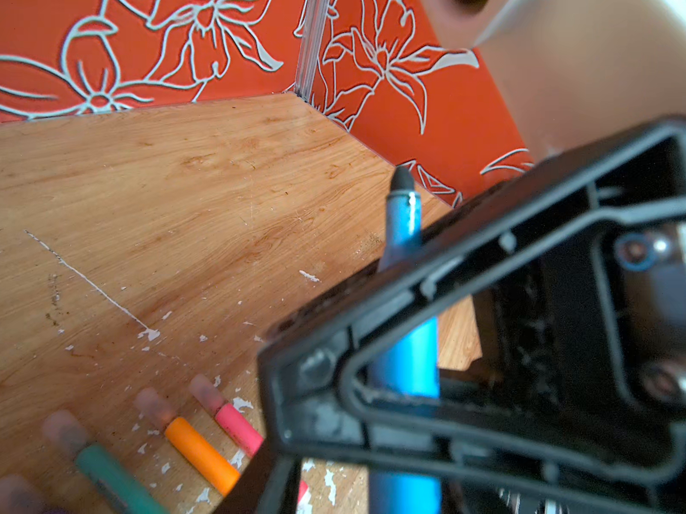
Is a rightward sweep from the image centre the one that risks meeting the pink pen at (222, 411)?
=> No
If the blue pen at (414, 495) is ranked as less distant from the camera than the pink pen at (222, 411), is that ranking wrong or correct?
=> Correct
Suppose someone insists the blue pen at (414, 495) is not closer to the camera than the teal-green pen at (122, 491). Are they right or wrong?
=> Wrong
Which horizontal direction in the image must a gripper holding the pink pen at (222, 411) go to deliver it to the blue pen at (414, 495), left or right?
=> Right
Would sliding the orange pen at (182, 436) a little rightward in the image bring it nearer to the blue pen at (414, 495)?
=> Yes
